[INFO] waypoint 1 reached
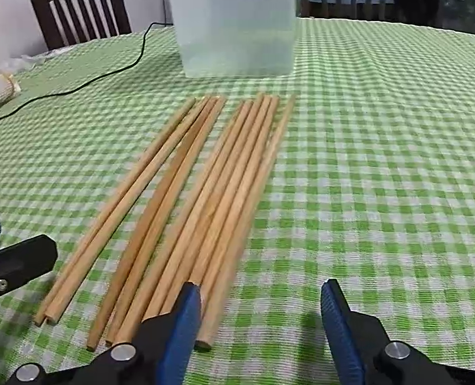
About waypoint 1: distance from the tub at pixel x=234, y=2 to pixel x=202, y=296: 0.290 m
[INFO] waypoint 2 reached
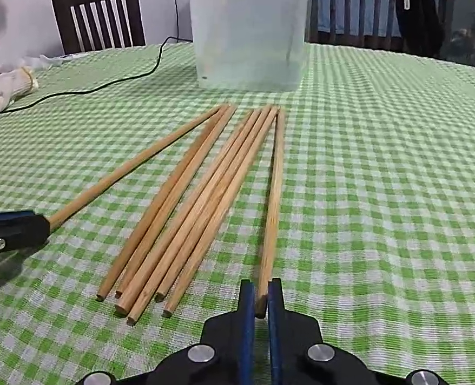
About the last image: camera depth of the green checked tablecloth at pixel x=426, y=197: 0.197 m
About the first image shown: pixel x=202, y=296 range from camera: 0.139 m
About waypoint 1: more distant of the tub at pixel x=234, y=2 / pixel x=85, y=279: the tub at pixel x=234, y=2
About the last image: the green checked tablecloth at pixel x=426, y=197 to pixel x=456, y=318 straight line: 0.098 m
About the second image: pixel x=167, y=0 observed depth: 1.683 m
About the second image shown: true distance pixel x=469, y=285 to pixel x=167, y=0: 2.014 m
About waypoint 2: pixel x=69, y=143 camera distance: 0.294 m
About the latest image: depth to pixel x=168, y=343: 0.124 m
